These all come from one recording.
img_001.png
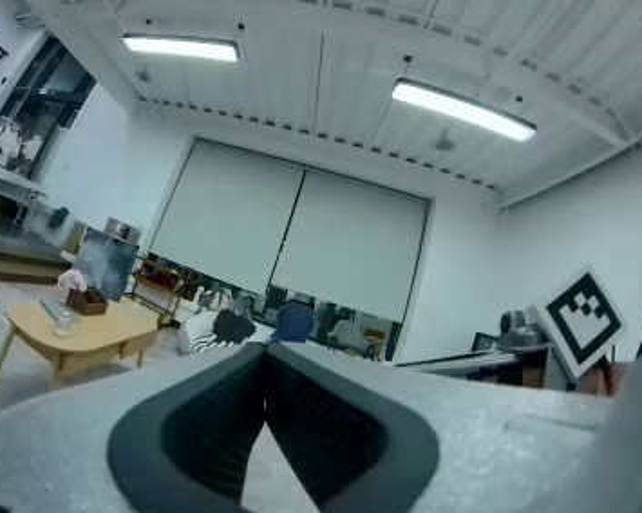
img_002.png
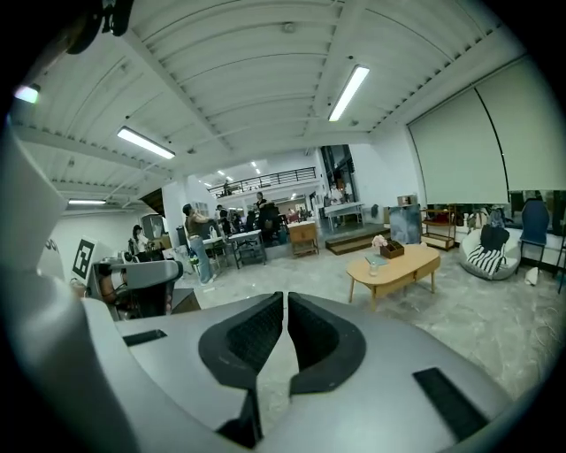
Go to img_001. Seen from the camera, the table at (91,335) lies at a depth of 1.03m.
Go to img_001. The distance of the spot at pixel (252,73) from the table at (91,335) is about 2.73m.
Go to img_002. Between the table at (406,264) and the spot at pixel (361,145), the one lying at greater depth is the spot at pixel (361,145).
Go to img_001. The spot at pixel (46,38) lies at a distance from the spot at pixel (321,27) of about 8.45m.
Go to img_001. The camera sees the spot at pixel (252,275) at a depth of 3.47m.
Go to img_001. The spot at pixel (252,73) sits 2.36m from the camera.
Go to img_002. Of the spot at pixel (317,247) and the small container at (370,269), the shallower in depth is the small container at (370,269).
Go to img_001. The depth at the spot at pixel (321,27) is 1.52m.
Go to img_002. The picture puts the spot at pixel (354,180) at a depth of 4.94m.
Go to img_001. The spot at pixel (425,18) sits 1.42m from the camera.
